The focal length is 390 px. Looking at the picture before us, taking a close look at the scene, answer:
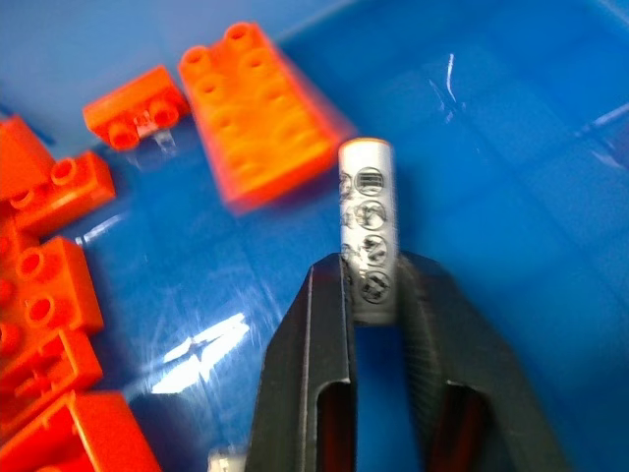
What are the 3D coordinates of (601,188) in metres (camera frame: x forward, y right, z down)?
(0.106, 0.081, -0.013)

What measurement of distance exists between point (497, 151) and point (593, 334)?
0.183ft

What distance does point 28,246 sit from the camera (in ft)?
0.445

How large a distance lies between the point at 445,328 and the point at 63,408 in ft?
0.303

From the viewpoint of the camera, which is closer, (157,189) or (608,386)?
(608,386)

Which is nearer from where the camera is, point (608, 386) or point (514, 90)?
point (608, 386)

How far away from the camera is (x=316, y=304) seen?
0.073 metres

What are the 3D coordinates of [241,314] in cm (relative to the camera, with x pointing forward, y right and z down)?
(11.6, -2.0, 2.3)

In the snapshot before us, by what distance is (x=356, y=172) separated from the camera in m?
0.098

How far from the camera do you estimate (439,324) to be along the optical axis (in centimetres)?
6.8

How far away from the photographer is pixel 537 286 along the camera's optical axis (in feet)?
0.331

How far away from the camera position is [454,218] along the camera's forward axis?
4.39 inches

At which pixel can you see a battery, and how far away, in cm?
(366, 228), 9.4 cm

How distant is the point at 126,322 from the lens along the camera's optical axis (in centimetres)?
12.4

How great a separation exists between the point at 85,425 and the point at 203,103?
96mm

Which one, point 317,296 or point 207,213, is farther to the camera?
point 207,213

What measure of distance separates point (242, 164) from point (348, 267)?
0.045 meters

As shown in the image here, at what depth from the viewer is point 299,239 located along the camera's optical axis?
0.387ft
